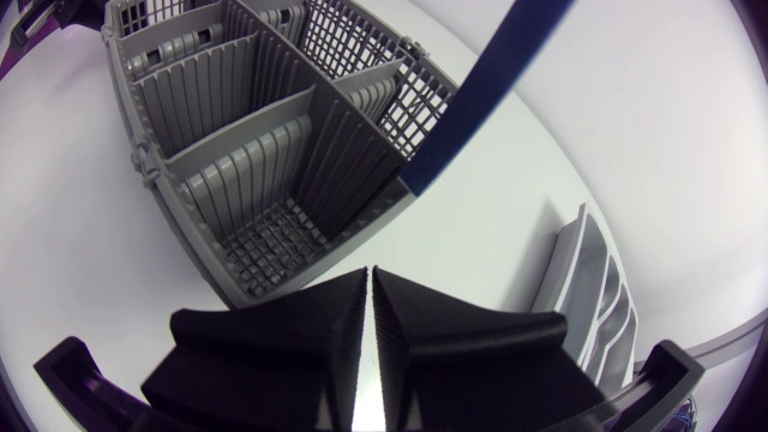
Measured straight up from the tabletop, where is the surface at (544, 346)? 16.3 centimetres
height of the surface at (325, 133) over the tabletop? 8.0 centimetres
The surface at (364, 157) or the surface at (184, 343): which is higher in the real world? the surface at (184, 343)
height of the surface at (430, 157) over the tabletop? 13.1 centimetres
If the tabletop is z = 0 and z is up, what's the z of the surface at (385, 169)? 9.2 centimetres
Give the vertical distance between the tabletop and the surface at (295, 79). 9.0 centimetres
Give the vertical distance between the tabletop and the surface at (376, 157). 9.3 centimetres
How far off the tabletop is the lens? 19.1 centimetres
